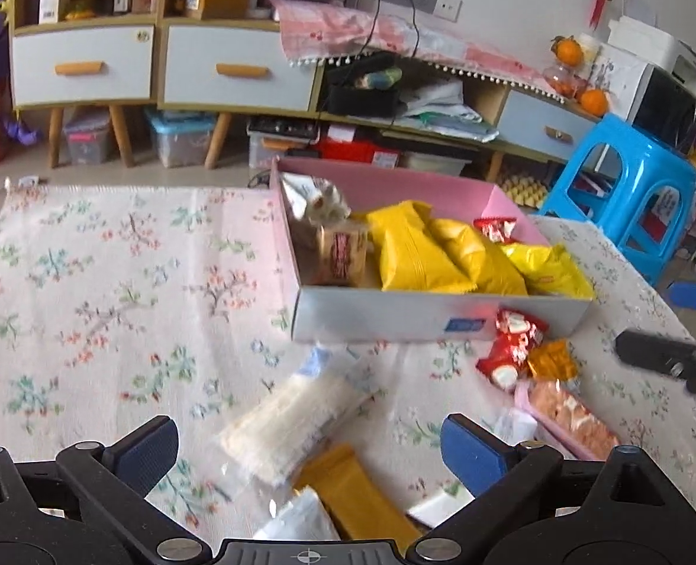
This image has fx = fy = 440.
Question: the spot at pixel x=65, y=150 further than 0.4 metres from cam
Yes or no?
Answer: yes

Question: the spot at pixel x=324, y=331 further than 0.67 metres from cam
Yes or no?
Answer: no

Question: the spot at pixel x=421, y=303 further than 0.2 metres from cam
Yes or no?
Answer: yes

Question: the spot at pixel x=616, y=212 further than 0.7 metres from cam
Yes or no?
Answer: yes

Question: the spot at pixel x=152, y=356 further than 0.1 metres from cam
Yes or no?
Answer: yes

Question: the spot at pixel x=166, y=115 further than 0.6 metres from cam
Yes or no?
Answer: yes

